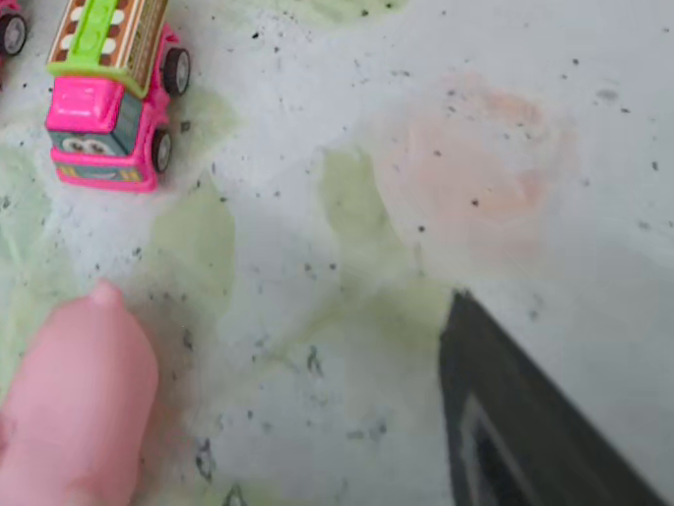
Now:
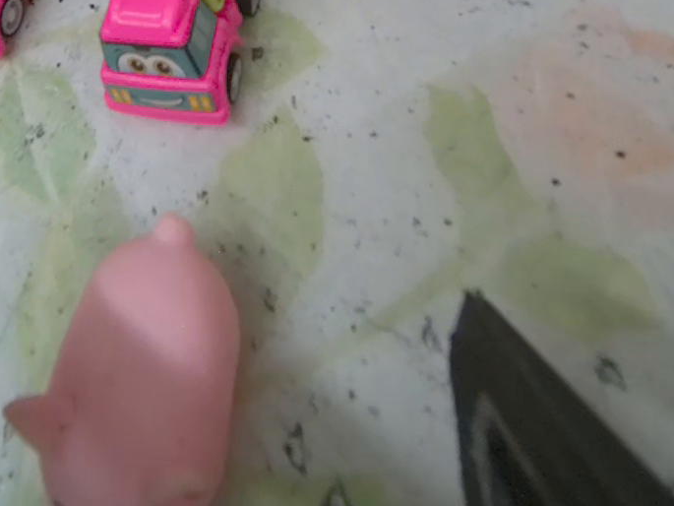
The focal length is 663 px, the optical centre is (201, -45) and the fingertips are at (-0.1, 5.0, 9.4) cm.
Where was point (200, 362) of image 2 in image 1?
[117, 396]
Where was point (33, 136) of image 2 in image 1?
[0, 206]
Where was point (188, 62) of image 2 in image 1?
[116, 144]
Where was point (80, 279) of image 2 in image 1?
[35, 327]
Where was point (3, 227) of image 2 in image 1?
out of view
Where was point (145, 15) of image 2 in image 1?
[80, 106]
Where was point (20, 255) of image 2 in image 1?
out of view
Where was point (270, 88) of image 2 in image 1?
[194, 156]
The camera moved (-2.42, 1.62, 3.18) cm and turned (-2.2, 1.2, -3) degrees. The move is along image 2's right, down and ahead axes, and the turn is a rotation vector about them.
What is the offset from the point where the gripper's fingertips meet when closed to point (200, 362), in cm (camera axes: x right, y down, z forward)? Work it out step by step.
Same point in image 1: (117, 396)
Lens distortion: small
With the camera's turn undone = (117, 396) rotated by (2.2, -1.2, 3) degrees = (83, 356)
Disparity in x = 83 - 200 = -117 px
Pixels from centre = 83 - 201 = -118 px
Depth = (focal length · move right - pixels from centre · move ahead) / disparity = (663 · (-2.42) - (-118) · 3.18) / (-117) = (-1604.46 - (-375.24)) / (-117) = -1229.22 / (-117) = 10.5 cm
Right of the camera ≈ 0.0 cm
Down from the camera ≈ 6.0 cm
From the fingertips = (right, down, depth) - fingertips = (0.0, 6.0, 10.5) - (-0.1, 5.0, 9.4) = (0.1, 1.0, 1.1) cm
If I closed now, would that point be between the fingertips? maybe
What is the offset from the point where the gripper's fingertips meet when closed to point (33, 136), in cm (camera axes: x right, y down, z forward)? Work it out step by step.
Same point in image 1: (0, 206)
Lens distortion: small
With the camera's turn undone = (0, 206) rotated by (2.2, -1.2, 3) degrees = (-25, 168)
Disparity in x = -25 - 33 = -58 px
Pixels from centre = -25 - 201 = -226 px
Depth = (focal length · move right - pixels from centre · move ahead) / disparity = (663 · (-2.42) - (-226) · 3.18) / (-58) = (-1604.46 - (-718.68)) / (-58) = -885.78 / (-58) = 15.3 cm
Right of the camera ≈ -3.8 cm
Down from the camera ≈ 3.8 cm
From the fingertips = (right, down, depth) - fingertips = (-3.8, 3.8, 15.3) - (-0.1, 5.0, 9.4) = (-3.7, -1.2, 5.9) cm
If I closed now, would that point be between the fingertips? no
